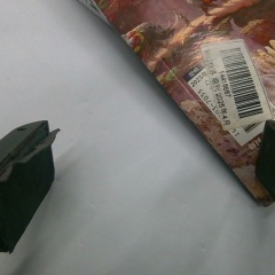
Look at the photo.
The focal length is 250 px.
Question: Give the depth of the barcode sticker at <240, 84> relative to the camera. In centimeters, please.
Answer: It's about 11.8 centimeters away.

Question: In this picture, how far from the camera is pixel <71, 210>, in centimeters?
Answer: About 10.1 centimeters.

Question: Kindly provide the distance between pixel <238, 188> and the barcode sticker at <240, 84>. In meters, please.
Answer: About 0.049 meters apart.

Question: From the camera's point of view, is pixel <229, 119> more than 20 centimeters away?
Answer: No

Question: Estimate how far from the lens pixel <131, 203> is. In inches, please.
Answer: Around 4.1 inches.

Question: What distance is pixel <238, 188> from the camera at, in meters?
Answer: Pixel <238, 188> sits about 0.110 meters away.

